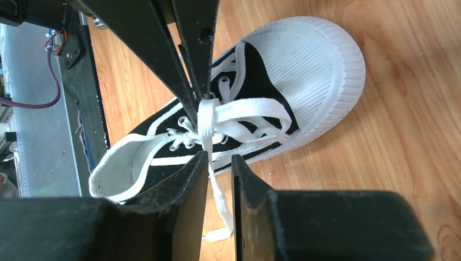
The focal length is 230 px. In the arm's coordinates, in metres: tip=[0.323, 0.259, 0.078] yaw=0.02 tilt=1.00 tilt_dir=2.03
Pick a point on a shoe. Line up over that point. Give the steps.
Shoe: pixel (288, 75)
Going straight down, the gripper lands at: (230, 155)
Error right in the image ≈ 0.039 m
Error up in the image ≈ 0.050 m
Image right, in the arm's axes = (cos(yaw), sin(yaw)) = (cos(0.02), sin(0.02)) = (1.000, 0.020)
Image up, in the arm's axes = (-sin(yaw), cos(yaw)) = (-0.020, 1.000)
Move = error right × image right + error up × image up = 0.039 × (1.000, 0.020) + 0.050 × (-0.020, 1.000) = (0.038, 0.051) m
New position = tip + move = (0.323, 0.259) + (0.038, 0.051) = (0.361, 0.310) m
Length of the move = √(0.038² + 0.051²) = 0.064 m
Lined up before the move (within 0.02 m)? 0.064 ≥ 0.02, so no
